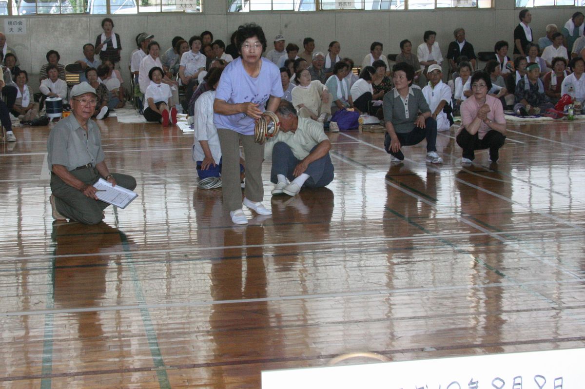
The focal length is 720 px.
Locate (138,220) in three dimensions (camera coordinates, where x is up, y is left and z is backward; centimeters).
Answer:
(-18, 104, -484)

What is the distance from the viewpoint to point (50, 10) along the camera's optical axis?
44.9 feet

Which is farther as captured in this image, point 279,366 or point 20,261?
point 20,261

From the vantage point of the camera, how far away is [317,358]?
258 cm

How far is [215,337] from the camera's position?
9.15 ft

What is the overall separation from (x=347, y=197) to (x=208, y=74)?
1.49m

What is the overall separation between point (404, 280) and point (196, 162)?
3123mm

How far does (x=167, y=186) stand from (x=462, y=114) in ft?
9.61

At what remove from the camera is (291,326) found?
2.89 metres

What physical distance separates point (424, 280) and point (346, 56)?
11356 millimetres

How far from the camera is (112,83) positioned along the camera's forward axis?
1325cm

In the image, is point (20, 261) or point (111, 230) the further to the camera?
point (111, 230)

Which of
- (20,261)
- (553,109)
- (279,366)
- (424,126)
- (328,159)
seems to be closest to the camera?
(279,366)

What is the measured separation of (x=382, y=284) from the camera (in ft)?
11.1

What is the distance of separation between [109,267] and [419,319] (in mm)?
1703

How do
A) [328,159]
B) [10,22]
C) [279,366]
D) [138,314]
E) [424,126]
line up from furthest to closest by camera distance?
1. [10,22]
2. [424,126]
3. [328,159]
4. [138,314]
5. [279,366]

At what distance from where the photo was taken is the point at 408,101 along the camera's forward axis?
7.00 metres

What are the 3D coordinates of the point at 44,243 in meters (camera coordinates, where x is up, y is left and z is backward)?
(-0.29, 1.47, -4.28)

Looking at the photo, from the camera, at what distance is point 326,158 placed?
226 inches

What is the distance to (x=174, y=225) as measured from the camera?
468 cm

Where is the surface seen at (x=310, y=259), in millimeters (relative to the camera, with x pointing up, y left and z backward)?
(-346, -98, -3855)

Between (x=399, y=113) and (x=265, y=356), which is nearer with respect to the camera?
(x=265, y=356)

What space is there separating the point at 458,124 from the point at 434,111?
5.28ft
